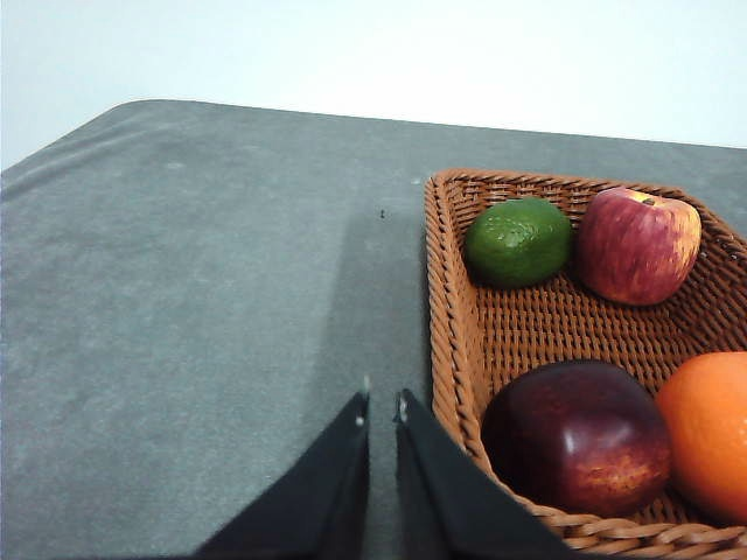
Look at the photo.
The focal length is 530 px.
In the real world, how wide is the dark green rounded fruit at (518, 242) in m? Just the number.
0.068
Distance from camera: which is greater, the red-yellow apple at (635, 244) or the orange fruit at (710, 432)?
red-yellow apple
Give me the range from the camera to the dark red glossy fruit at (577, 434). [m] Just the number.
0.188
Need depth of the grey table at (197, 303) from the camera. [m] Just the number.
0.344
